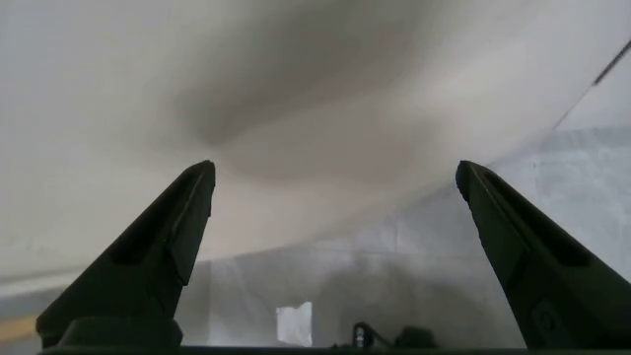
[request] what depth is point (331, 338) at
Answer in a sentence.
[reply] The depth is 793 mm.
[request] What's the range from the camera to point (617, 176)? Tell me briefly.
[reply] Close to 564 mm.
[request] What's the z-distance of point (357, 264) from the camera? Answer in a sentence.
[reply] That's 774 mm.
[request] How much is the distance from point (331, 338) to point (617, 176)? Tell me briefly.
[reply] Approximately 674 mm.
